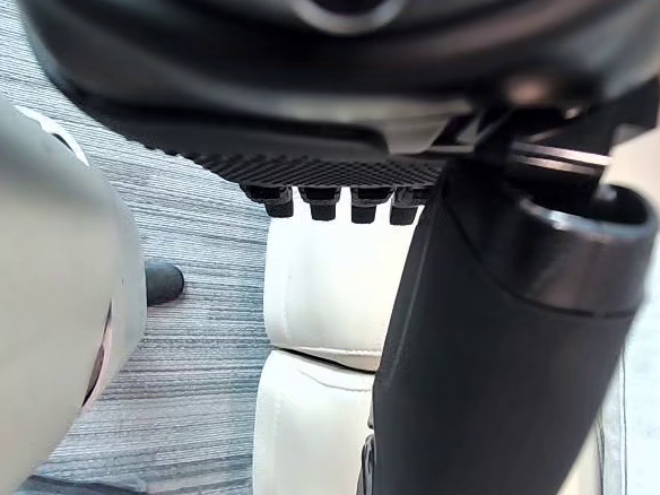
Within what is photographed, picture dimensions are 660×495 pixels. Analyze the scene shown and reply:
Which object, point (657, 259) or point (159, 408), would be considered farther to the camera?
point (159, 408)

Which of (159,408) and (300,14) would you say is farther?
(159,408)

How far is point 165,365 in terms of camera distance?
0.542 metres

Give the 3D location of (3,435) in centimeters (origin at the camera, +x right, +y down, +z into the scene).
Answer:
(-13.5, 7.8, 14.1)

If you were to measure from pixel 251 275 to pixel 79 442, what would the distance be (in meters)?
0.334

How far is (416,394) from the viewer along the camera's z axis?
0.060m

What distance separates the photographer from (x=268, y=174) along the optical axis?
82 mm

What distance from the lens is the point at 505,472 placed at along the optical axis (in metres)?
0.052

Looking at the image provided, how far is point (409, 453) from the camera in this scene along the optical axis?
2.50 inches

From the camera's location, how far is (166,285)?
52.2cm

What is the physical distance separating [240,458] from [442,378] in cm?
63.0

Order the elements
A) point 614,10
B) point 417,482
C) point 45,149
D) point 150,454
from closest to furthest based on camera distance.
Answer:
point 614,10 → point 417,482 → point 45,149 → point 150,454

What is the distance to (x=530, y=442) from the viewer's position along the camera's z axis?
0.049 metres

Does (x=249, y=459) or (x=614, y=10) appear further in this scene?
(x=249, y=459)

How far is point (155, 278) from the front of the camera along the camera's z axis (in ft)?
1.675

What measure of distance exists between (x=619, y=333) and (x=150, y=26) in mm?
74

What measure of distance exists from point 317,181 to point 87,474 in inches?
24.53

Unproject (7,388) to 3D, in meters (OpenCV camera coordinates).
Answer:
(-0.129, 0.056, 0.138)

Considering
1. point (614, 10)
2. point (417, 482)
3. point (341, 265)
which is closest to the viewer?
point (614, 10)

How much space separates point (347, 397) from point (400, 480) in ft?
0.688

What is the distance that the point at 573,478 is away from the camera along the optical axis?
0.966 feet

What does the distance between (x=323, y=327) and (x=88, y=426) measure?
44.2 centimetres

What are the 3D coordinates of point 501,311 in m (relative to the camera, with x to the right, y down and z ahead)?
(0.025, 0.009, 0.048)
